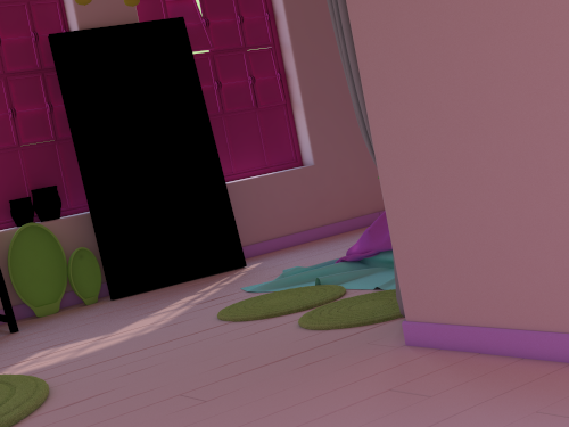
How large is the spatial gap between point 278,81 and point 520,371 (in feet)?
20.9

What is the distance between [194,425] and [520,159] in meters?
1.61

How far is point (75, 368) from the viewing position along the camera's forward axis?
5.62 meters

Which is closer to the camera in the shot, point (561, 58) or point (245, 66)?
point (561, 58)

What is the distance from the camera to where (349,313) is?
214 inches

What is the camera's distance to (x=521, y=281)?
12.6 ft

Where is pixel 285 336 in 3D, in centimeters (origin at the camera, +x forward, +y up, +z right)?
(531, -64, 1)

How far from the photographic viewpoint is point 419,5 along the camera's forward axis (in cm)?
401

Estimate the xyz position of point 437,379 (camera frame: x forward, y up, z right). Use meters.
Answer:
(3.86, -0.64, 0.59)

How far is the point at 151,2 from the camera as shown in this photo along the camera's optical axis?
9.10 metres

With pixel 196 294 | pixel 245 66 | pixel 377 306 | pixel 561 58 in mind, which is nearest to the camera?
pixel 561 58

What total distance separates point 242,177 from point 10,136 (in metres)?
2.15

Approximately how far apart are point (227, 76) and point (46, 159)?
189 cm

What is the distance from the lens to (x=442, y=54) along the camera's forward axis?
3.96 m

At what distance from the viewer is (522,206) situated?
148 inches

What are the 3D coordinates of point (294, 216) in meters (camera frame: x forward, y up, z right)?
(9.55, -0.03, 0.10)

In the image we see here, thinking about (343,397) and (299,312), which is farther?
(299,312)

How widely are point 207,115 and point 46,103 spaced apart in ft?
4.35

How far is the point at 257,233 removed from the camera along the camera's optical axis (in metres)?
9.34

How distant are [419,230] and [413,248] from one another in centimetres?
10

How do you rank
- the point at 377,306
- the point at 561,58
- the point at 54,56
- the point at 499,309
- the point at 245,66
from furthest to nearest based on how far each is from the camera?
the point at 245,66 → the point at 54,56 → the point at 377,306 → the point at 499,309 → the point at 561,58

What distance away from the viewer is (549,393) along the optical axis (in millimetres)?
3389

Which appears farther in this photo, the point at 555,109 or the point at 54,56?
the point at 54,56
